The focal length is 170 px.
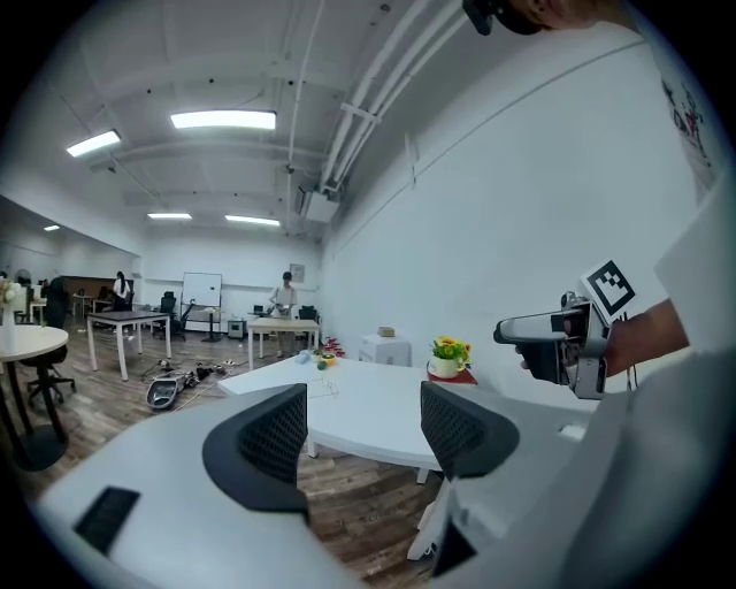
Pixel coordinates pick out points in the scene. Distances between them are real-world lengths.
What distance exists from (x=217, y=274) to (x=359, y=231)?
4.60m

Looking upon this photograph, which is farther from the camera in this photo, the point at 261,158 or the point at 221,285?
the point at 221,285

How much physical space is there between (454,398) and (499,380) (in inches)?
36.76

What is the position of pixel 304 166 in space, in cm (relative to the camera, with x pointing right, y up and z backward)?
(-116.8, 238.5, -268.6)

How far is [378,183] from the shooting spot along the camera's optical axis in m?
2.06

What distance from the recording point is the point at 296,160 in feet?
8.58

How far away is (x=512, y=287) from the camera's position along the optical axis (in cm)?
67.7

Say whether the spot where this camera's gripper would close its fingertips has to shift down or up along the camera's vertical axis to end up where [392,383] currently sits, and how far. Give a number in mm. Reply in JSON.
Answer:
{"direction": "down", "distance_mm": 336}

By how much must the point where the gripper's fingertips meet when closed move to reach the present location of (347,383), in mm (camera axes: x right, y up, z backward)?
(-90, -324, -576)

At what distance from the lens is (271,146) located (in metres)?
2.21

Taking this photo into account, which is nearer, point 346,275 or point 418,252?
point 418,252

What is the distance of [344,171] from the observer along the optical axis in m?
2.16

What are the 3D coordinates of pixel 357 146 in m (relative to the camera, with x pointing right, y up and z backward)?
(-0.120, 1.743, -1.677)

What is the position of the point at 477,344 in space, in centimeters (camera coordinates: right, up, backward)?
(59.0, -26.6, -81.9)

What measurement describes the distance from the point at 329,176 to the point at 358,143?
0.83m

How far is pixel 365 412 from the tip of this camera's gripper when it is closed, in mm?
489

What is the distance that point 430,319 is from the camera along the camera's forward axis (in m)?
1.16

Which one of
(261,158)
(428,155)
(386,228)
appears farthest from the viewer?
(261,158)

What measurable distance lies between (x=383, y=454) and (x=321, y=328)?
472.4 cm

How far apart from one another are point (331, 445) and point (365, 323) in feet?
5.89

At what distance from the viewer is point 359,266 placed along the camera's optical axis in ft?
8.09

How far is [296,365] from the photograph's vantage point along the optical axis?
0.84 metres

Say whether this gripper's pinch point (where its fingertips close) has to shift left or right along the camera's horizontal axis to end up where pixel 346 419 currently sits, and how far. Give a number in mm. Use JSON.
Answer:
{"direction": "left", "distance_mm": 68}

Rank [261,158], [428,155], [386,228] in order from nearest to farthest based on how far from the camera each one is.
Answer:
1. [428,155]
2. [386,228]
3. [261,158]

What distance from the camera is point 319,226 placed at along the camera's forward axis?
4.92 meters

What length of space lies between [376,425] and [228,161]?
454.5 cm

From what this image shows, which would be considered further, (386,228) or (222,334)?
(222,334)
